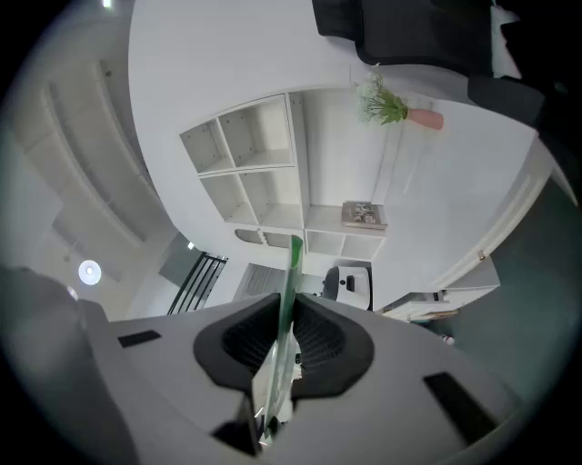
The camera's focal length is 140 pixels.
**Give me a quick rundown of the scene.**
Fisheye view of a bright indoor space, turned sideways, with a white shelving unit in the middle. A pink vase with greenery and white flowers and a patterned book-like item sit at the shelves, and a black-and-white appliance-looking object is nearby. The gripper's black fingers are in the foreground with a thin greenish strip between them.

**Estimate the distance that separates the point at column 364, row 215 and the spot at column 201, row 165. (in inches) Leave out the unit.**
41.8

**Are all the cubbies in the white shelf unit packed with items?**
No, most of the cubbies are empty.

